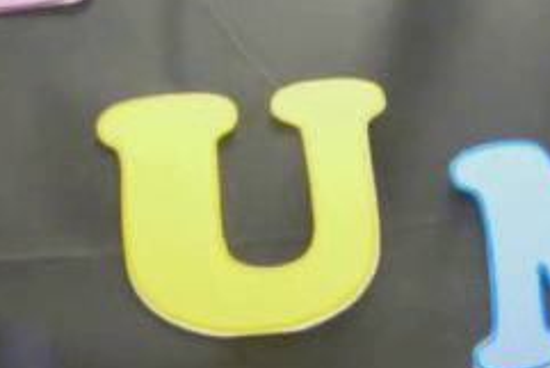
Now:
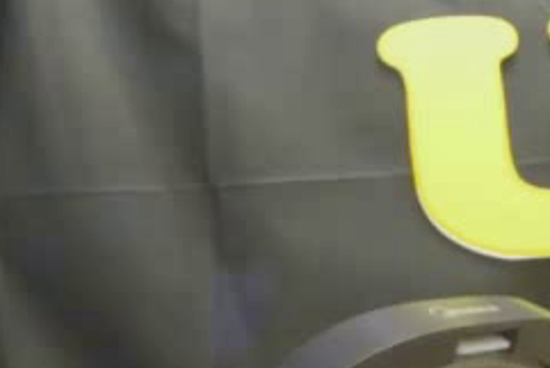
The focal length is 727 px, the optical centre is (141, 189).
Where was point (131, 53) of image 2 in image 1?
out of view
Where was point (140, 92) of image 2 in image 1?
out of view
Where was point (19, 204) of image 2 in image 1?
out of view
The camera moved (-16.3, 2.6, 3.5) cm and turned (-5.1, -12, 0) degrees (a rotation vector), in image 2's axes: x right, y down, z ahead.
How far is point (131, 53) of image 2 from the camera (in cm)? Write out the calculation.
In image 1: out of view, so can't triangulate
Depth: about 98.5 cm
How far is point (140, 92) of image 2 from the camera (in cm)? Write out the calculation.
In image 1: out of view, so can't triangulate
Depth: about 96.8 cm
